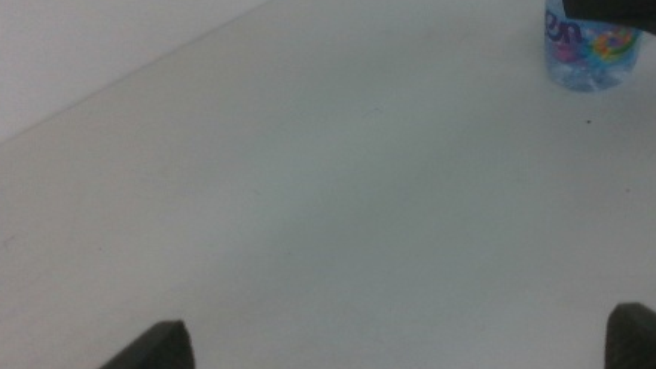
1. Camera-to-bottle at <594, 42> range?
Maybe 43.1 centimeters.
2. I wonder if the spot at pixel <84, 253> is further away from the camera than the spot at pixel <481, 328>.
yep
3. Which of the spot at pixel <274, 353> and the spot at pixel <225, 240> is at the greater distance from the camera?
The spot at pixel <225, 240> is further away.
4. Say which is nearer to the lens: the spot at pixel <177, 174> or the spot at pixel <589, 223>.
The spot at pixel <589, 223> is nearer the lens.
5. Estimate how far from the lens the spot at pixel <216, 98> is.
Around 58.4 centimeters.
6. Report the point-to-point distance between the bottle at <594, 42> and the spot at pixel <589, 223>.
approx 12.5 centimeters
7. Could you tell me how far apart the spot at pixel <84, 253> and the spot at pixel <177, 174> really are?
That's roughly 8.7 centimeters.
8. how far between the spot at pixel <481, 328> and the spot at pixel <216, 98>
I'd say 32.4 centimeters.
